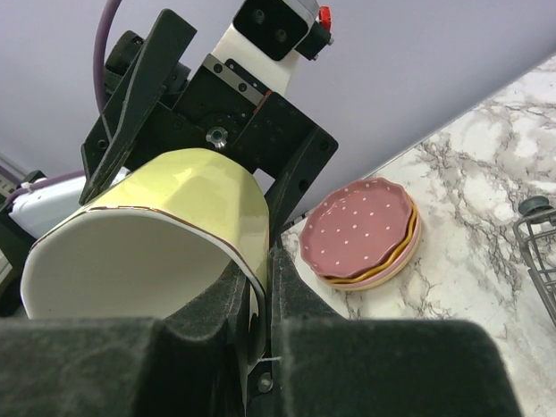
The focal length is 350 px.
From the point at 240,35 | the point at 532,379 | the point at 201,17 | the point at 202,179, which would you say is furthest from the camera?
the point at 201,17

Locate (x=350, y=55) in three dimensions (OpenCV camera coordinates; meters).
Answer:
(0.134, -0.282, 0.644)

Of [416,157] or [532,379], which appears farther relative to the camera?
[416,157]

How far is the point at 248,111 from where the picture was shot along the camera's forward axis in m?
0.248

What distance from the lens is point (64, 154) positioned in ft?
2.207

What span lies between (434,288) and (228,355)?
0.471 meters

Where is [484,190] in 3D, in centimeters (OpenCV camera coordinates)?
(31.7, -2.7, 53.1)

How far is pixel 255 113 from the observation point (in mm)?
241

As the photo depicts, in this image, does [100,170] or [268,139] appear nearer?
[100,170]

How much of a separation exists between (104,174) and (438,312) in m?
0.437

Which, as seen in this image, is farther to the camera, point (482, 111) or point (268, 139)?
point (482, 111)

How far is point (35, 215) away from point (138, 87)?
302 millimetres

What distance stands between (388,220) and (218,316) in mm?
500

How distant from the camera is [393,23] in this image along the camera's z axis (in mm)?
622

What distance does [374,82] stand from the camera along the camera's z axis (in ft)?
2.217

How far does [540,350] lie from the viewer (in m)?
0.361

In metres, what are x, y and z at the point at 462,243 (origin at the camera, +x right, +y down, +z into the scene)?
(0.264, 0.050, 0.496)

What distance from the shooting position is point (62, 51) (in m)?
0.578

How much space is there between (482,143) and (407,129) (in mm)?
170

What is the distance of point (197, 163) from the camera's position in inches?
5.73

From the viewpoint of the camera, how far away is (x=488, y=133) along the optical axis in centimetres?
60.3

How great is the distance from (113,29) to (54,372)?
670 millimetres

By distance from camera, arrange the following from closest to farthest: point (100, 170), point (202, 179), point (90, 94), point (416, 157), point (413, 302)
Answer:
point (202, 179) → point (100, 170) → point (413, 302) → point (90, 94) → point (416, 157)
